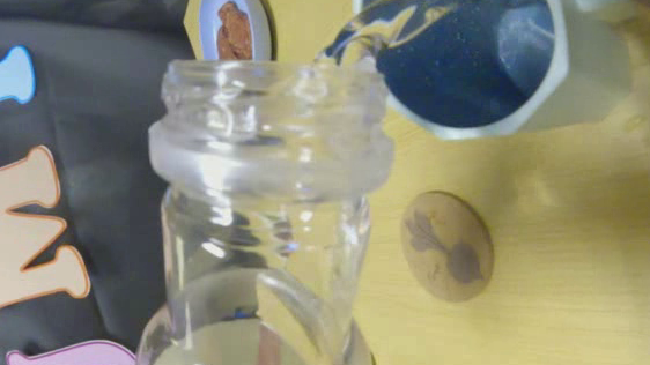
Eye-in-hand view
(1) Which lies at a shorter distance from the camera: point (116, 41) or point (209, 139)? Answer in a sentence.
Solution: Between point (116, 41) and point (209, 139), the one that comes first in depth is point (209, 139).
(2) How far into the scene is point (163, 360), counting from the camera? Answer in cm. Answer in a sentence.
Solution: From the viewpoint of this photo, point (163, 360) is 7.6 cm away.
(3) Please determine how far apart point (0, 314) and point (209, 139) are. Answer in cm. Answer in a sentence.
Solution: In the real scene, point (0, 314) and point (209, 139) are separated by 82.8 cm, point to point.
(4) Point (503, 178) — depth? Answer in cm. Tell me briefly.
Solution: The picture puts point (503, 178) at a depth of 20.9 cm.
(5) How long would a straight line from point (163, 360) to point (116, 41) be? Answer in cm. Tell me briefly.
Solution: The distance from point (163, 360) to point (116, 41) is 85.0 cm.
